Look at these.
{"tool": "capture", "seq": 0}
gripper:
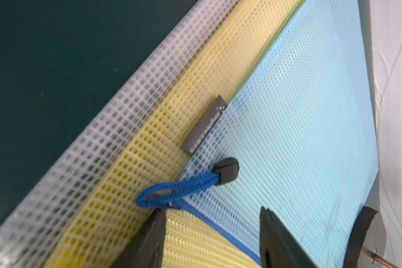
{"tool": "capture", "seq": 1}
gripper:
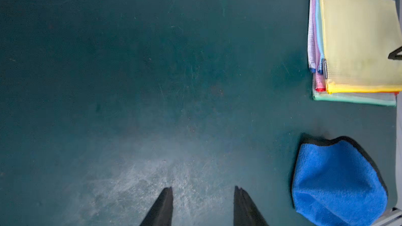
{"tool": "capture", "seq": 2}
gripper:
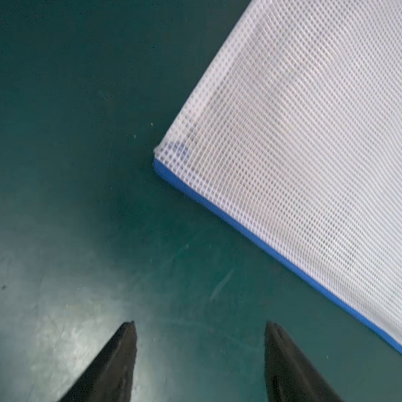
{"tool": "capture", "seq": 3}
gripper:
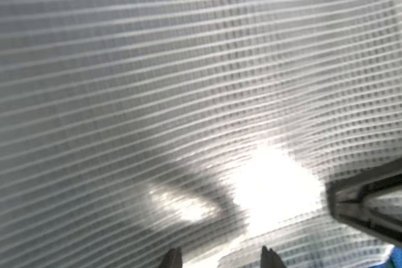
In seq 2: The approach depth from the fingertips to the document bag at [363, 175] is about 101 millimetres.
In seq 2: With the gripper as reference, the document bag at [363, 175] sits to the right.
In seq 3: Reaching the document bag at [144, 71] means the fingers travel 26 millimetres left, 70 millimetres up and 14 millimetres forward.
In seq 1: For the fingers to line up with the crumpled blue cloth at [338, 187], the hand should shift 207 millimetres right.
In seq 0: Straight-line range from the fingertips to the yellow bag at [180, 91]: 64 millimetres.
